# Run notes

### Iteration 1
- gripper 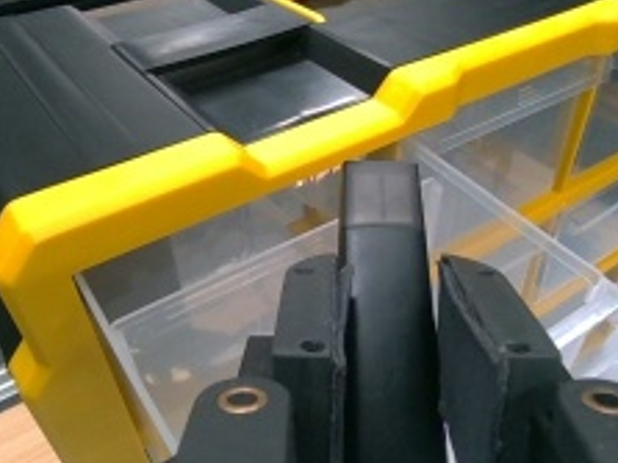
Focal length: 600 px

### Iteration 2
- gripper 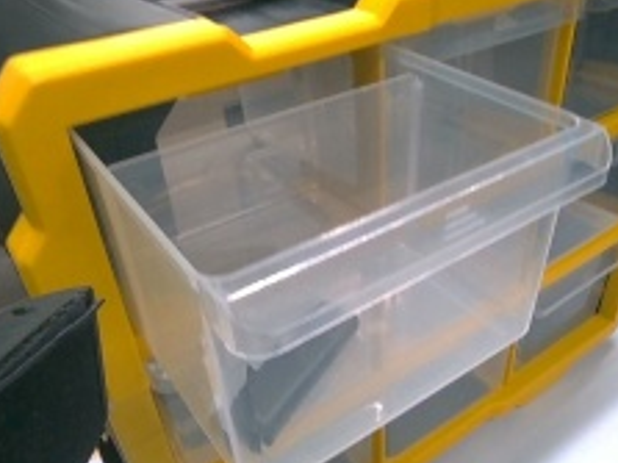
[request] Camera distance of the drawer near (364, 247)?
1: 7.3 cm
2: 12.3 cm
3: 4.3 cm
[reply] 2
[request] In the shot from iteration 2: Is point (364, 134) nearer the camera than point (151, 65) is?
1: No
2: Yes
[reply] 1
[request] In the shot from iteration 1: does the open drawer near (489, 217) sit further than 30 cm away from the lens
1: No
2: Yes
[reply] 1
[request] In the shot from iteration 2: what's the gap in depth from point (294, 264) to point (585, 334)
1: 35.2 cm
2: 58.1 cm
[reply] 1
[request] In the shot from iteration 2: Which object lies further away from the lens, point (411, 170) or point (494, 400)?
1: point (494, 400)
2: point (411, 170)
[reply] 1
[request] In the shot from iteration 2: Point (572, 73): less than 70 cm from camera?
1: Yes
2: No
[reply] 1
